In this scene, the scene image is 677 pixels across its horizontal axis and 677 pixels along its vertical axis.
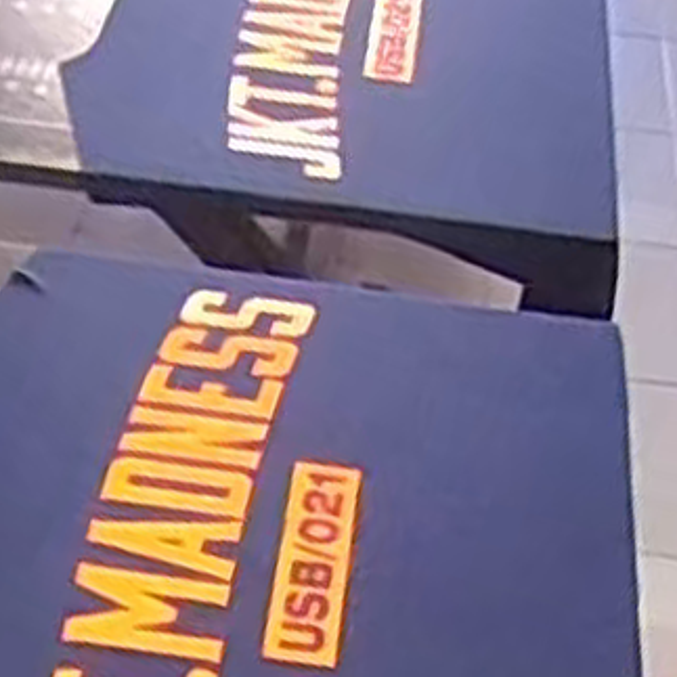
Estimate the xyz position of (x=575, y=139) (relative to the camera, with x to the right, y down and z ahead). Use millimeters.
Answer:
(159, -134, 1003)

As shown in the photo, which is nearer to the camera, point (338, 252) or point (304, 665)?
point (304, 665)

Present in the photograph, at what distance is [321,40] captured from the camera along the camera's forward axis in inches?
43.41

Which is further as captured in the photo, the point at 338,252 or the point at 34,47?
the point at 34,47

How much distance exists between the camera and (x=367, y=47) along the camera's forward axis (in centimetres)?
109.4

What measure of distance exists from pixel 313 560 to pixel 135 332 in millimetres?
185

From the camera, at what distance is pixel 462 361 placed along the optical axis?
822 millimetres

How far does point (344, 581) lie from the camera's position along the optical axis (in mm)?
723

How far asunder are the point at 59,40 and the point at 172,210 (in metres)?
0.20

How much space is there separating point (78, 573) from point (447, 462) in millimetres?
200

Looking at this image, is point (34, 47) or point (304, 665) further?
point (34, 47)

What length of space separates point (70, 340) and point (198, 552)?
16.4 cm

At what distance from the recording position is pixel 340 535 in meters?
0.74

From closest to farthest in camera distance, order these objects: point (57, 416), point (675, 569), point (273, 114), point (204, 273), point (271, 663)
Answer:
point (271, 663)
point (57, 416)
point (204, 273)
point (273, 114)
point (675, 569)

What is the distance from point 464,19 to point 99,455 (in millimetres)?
494

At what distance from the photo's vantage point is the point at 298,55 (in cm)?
108.6

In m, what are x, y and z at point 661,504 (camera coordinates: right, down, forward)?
(0.452, 0.231, 2.106)

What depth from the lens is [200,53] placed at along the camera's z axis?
1.05 m

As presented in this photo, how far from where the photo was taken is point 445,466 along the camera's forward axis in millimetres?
780

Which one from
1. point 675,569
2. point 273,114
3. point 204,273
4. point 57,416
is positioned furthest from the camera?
point 675,569

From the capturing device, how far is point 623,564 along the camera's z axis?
2.386ft

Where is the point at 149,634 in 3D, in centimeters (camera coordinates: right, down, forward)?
(-8.6, 13.5, 68.7)

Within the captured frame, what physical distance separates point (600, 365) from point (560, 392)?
0.125 feet
